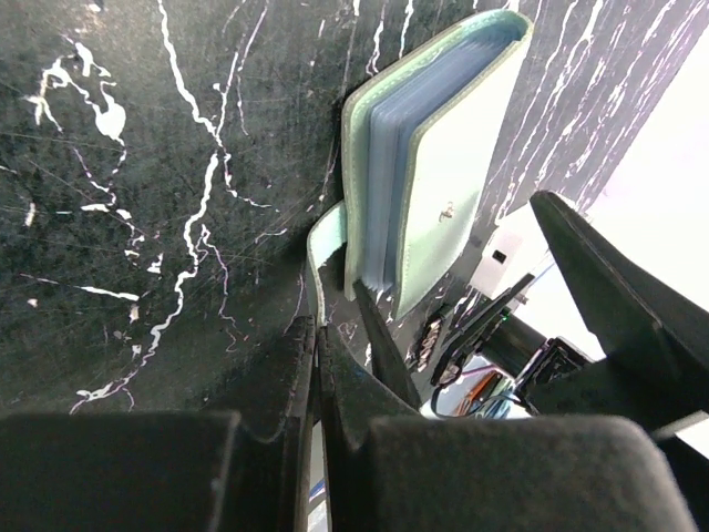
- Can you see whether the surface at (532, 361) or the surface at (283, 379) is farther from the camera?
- The surface at (532, 361)
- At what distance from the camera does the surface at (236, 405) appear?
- 80 millimeters
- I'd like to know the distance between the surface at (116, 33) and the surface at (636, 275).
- 170 millimeters
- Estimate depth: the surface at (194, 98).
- 100 millimeters
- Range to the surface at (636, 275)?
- 170 millimeters
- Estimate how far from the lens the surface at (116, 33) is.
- 81 millimeters
